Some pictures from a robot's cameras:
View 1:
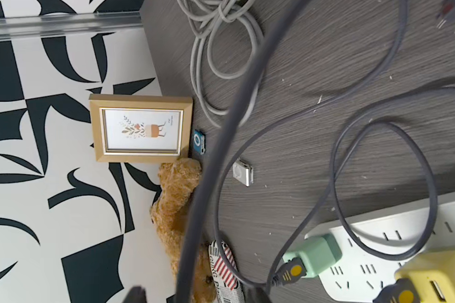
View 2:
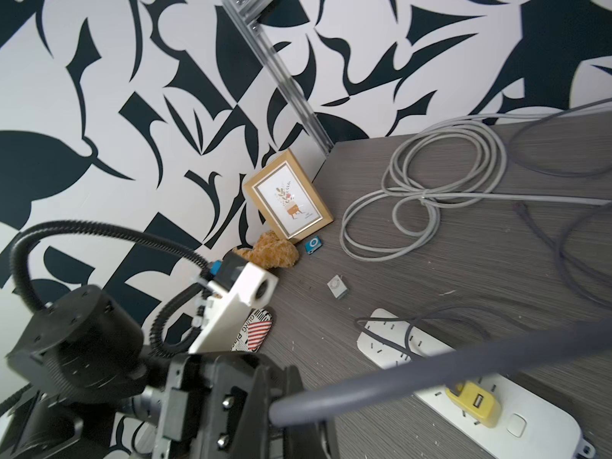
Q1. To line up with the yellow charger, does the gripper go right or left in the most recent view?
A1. right

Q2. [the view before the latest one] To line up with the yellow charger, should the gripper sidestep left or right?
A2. right

